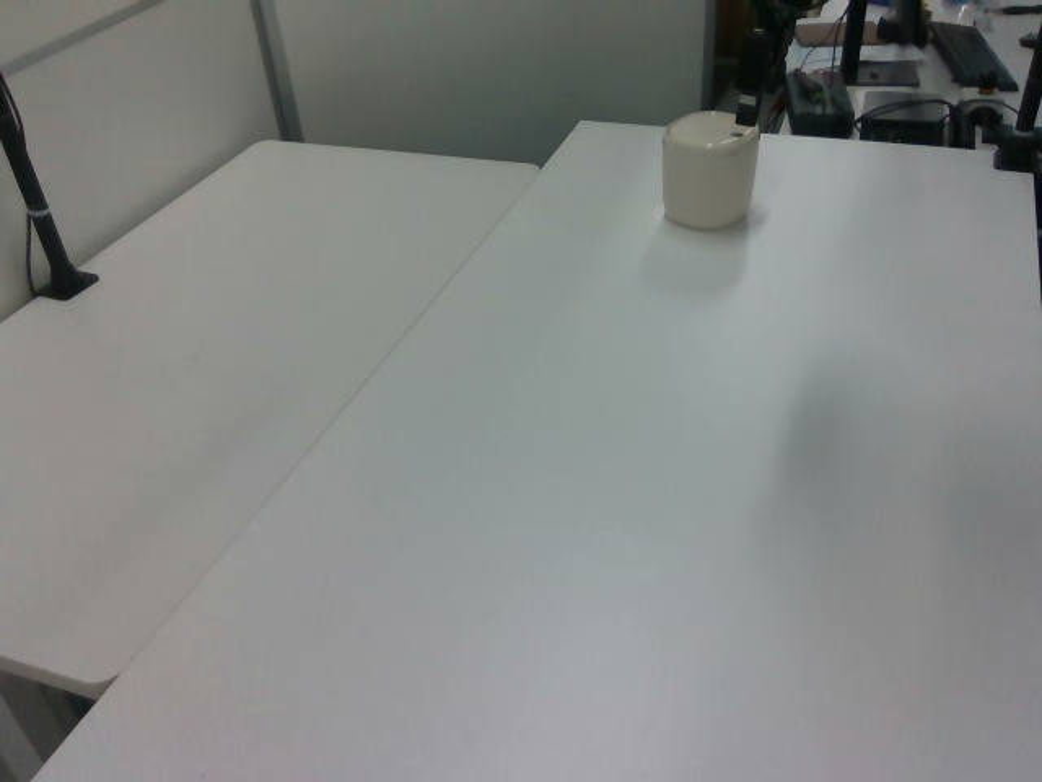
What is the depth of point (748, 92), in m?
0.98
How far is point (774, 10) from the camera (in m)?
0.96
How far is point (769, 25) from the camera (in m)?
0.97
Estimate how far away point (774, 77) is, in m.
1.08
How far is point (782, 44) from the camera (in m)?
0.99
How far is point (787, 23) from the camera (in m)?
1.00
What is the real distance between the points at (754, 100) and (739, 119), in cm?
2.6
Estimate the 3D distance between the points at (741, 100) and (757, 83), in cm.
4.2
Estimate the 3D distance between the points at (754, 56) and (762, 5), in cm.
4.8
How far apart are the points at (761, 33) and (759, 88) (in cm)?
5.1
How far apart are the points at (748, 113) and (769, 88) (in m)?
0.10
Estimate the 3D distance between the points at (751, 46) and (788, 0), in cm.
5.4
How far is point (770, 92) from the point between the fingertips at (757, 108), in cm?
4.4
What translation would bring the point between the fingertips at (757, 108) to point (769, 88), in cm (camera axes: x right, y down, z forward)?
1.9, -2.9, 2.7
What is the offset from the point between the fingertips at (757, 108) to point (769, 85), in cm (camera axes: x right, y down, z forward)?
1.8, -3.2, 2.5
